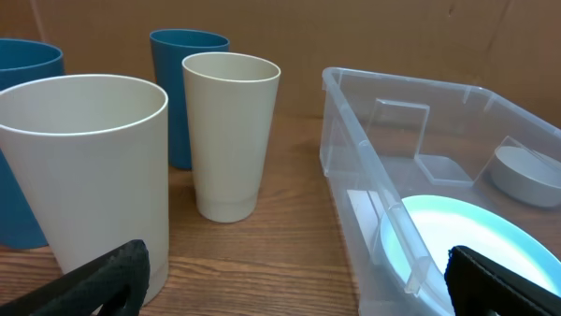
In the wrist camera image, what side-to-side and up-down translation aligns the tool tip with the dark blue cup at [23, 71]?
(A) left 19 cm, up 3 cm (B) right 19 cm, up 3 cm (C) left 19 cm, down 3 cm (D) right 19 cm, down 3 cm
A
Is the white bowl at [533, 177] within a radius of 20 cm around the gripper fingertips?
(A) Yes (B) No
B
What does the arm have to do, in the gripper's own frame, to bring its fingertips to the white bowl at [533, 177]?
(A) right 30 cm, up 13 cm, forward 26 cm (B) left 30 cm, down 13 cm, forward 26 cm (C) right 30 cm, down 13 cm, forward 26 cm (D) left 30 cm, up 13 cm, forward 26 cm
C
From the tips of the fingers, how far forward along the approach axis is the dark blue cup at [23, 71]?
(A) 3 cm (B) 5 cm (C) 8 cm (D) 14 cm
D
